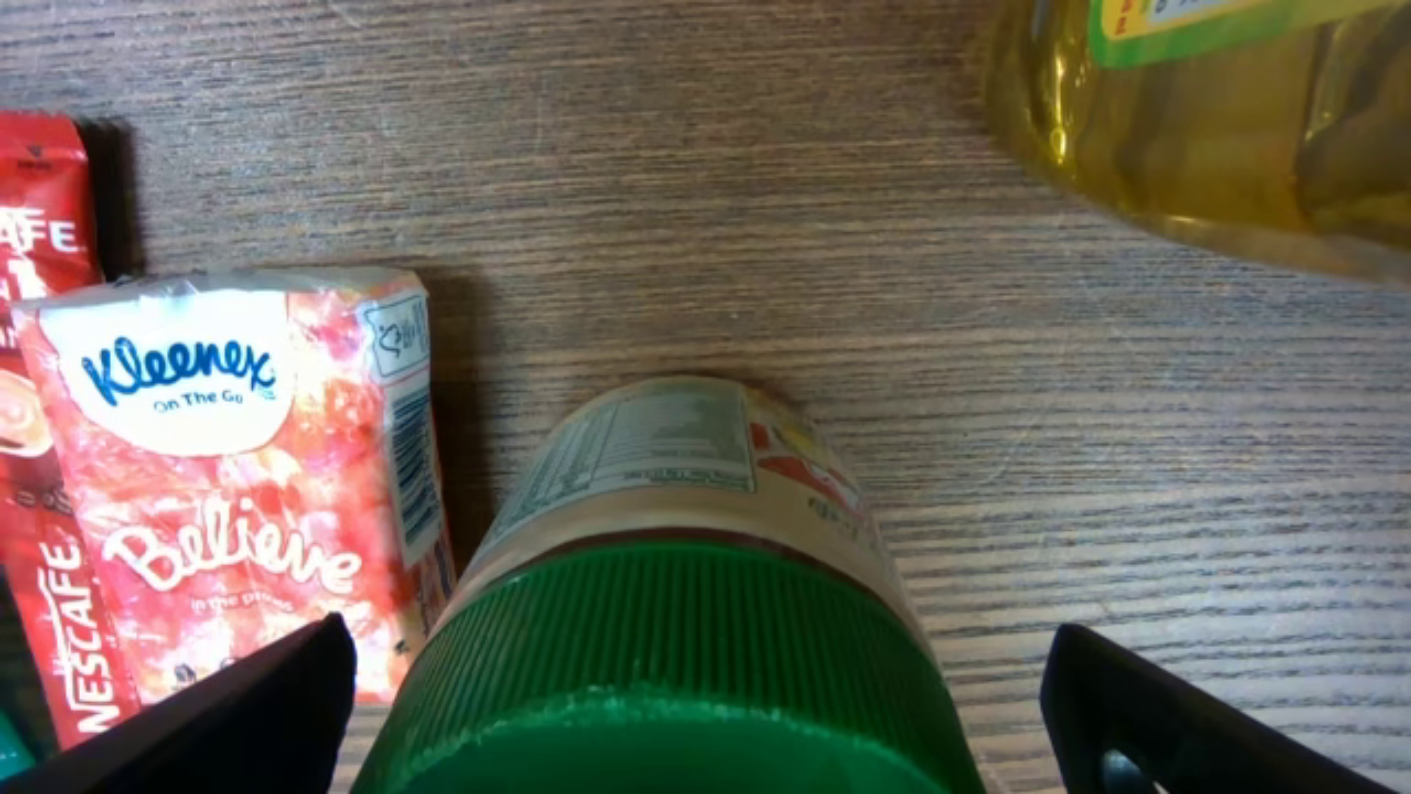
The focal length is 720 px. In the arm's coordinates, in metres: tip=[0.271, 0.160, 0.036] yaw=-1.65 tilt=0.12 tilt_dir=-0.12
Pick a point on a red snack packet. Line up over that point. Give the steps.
Red snack packet: pixel (47, 208)
Where the gripper would land: (698, 497)
Gap right in the image ≈ -0.108 m
Gap up in the image ≈ 0.055 m
Image right, in the arm's axes = (cos(yaw), sin(yaw)) = (cos(-1.65), sin(-1.65)) = (-0.079, -0.997)
Image up, in the arm's axes = (-sin(yaw), cos(yaw)) = (0.997, -0.079)
Move = gap right × image right + gap up × image up = -0.108 × (-0.079, -0.997) + 0.055 × (0.997, -0.079) = (0.063, 0.103) m
New position = tip + move = (0.271, 0.160) + (0.063, 0.103) = (0.334, 0.263) m
Length of the move = √(0.063² + 0.103²) = 0.121 m
Lined up before moving (within 0.02 m)? 0.121 ≥ 0.02, so no
